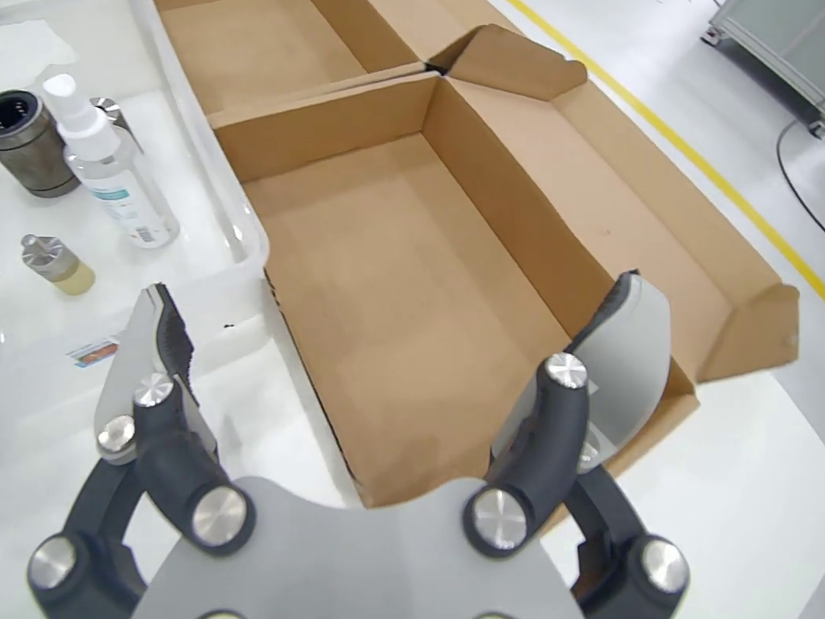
If the image were flipped top to bottom before planning, on which side, right or left, would the short metal plug appear?
(A) left (B) right
(A) left
In which direction, left or right, would the short metal plug travel across the frame if it were brought toward the middle?
(A) right (B) left
(A) right
